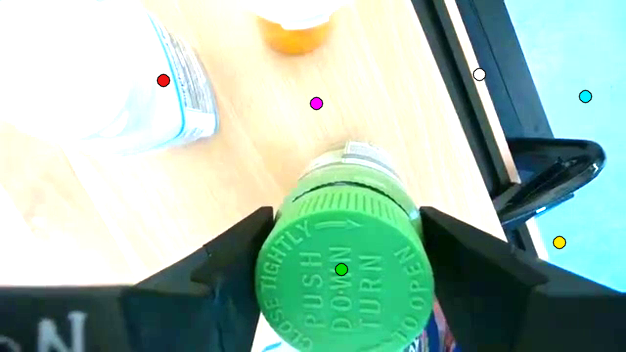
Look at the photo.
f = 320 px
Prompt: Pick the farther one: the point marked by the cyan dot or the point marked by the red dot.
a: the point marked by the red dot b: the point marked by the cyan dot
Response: b

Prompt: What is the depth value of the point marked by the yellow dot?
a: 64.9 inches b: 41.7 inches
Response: b

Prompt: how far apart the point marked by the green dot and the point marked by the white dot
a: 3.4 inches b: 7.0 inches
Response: b

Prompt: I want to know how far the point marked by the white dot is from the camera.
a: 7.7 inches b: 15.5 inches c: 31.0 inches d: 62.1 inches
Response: a

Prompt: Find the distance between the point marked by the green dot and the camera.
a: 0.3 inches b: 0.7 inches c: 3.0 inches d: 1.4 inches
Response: c

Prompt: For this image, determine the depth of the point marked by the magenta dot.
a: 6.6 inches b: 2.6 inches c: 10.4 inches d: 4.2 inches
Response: a

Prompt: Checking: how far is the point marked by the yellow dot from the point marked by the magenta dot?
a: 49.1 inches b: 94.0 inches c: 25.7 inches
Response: a

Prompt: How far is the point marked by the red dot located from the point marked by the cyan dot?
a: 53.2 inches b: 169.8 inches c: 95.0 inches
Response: a

